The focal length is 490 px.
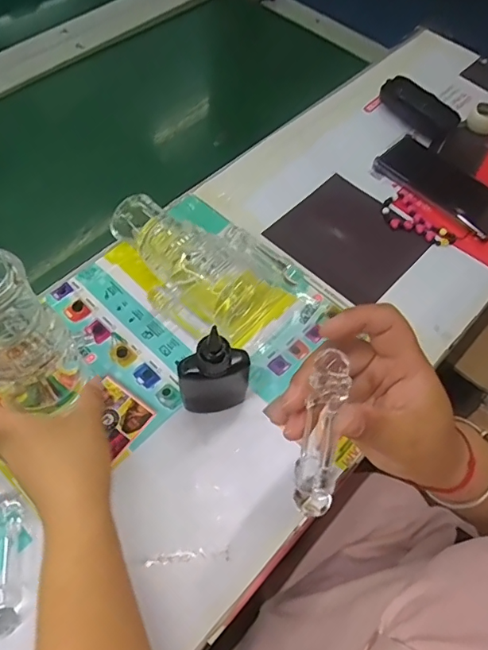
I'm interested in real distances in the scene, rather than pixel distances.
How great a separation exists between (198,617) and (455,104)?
688 millimetres

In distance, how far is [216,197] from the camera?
0.569 metres

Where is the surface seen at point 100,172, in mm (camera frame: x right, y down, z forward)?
(-252, -267, 858)

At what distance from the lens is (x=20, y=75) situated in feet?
2.301

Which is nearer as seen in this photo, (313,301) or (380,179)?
(313,301)

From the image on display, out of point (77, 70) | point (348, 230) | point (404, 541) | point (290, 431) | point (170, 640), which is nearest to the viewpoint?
point (290, 431)

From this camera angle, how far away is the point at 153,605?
14.48 inches

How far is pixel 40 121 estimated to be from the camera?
2.453ft

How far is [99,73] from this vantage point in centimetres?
74.8

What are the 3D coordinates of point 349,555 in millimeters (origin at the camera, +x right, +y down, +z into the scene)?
(104, 228, 484)

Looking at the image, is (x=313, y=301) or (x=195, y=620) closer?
(x=195, y=620)

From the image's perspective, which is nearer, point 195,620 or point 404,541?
point 195,620

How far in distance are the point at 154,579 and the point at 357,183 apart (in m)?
0.486

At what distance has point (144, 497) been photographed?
15.99 inches

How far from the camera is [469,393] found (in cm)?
60.6

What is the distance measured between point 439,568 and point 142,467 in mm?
239

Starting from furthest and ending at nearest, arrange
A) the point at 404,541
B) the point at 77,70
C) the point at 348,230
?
the point at 77,70, the point at 348,230, the point at 404,541

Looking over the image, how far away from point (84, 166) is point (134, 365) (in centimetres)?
51.2

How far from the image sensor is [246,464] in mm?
423

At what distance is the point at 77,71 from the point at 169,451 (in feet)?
1.981

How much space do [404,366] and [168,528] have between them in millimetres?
239

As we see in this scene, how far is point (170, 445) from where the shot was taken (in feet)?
1.406

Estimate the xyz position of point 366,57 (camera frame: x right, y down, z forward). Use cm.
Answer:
(20.4, -44.7, 81.8)
